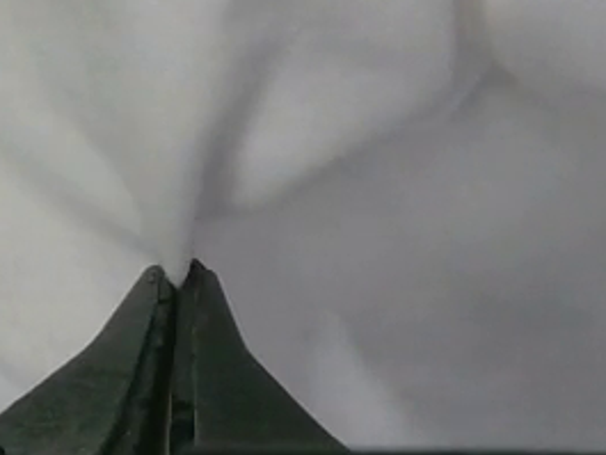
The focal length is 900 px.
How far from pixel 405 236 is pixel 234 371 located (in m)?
0.08

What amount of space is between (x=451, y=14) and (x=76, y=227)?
7.7 cm

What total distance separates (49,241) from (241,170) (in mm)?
44

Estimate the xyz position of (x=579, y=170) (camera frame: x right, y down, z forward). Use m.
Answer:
(0.047, -0.010, 0.159)

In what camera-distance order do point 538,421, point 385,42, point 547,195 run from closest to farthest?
point 385,42 < point 547,195 < point 538,421

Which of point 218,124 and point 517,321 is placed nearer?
point 218,124

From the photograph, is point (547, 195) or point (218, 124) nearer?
point (218, 124)

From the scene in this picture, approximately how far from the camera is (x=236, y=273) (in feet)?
0.56

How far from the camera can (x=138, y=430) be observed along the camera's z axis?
8.4 cm

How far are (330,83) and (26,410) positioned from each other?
0.07 m

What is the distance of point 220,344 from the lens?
0.356ft

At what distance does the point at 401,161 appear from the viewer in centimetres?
15.9

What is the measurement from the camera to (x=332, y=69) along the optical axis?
0.441 ft

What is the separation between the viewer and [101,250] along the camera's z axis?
0.536ft

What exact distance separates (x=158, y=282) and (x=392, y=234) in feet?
0.17

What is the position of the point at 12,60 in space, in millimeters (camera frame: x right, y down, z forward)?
(-50, -29, 149)

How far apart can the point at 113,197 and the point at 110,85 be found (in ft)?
0.07

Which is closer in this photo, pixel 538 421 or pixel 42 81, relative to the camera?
pixel 42 81

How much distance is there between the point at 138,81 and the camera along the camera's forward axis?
0.14m

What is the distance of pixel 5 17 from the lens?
0.15m

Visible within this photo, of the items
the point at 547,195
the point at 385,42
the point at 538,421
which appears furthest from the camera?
the point at 538,421

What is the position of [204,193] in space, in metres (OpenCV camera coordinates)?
(-0.016, -0.006, 0.148)

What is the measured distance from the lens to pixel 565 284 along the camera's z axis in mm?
174
